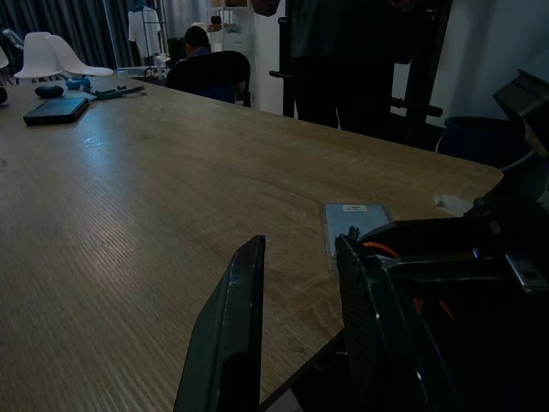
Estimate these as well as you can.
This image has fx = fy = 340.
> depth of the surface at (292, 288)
239 mm
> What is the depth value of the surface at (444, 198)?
366 mm
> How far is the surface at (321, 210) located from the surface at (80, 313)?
216 mm
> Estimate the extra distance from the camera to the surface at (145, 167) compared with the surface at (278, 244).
143 mm
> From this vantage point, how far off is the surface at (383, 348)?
67 mm
